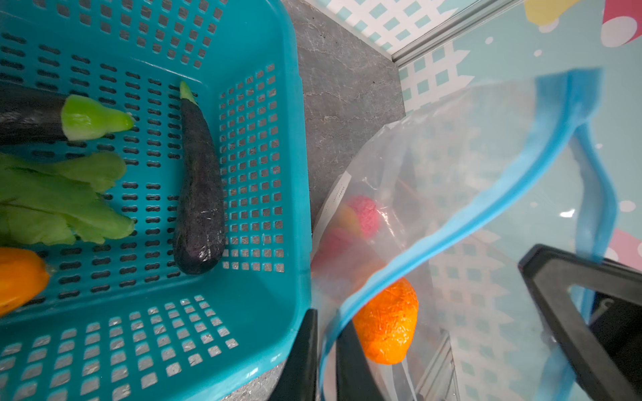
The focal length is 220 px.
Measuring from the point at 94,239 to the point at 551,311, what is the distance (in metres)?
0.27

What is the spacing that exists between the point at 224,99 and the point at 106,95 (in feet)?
0.29

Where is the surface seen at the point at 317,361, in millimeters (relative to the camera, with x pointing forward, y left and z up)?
(70, 2, -49)

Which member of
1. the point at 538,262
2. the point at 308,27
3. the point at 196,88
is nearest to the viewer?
the point at 538,262

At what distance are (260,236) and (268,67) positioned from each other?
0.14m

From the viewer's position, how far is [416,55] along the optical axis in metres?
0.62

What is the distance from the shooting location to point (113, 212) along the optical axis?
6.34 inches

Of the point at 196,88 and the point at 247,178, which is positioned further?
the point at 196,88

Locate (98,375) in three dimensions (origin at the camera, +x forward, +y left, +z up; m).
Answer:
(0.115, 0.116, -0.087)

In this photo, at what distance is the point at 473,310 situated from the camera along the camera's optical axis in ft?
1.90

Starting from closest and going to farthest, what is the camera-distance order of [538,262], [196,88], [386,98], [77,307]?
[538,262] → [77,307] → [196,88] → [386,98]

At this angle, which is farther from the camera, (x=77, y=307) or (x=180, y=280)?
(x=180, y=280)

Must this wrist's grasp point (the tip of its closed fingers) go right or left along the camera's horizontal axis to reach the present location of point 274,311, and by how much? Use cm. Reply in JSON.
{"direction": "left", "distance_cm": 3.7}

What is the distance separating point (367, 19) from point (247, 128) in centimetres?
45.6

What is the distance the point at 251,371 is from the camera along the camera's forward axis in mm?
132

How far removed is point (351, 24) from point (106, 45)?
46.7 centimetres

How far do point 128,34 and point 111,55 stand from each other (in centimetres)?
2.5

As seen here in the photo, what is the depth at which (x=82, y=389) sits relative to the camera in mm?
107

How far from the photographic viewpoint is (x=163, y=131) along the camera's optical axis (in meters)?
0.20

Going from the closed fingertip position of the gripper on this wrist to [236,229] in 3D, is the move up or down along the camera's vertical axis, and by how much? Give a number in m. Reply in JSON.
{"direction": "up", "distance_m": 0.020}

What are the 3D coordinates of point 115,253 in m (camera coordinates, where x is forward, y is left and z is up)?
(0.173, 0.162, -0.043)

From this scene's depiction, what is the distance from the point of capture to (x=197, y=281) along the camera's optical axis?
0.683 ft

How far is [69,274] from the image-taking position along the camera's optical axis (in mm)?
155

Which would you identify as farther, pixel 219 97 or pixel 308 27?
pixel 308 27

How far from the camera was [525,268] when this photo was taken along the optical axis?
107 mm

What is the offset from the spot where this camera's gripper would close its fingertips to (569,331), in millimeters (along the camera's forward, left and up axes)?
(7, -111, -7)

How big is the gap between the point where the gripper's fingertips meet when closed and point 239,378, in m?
0.07
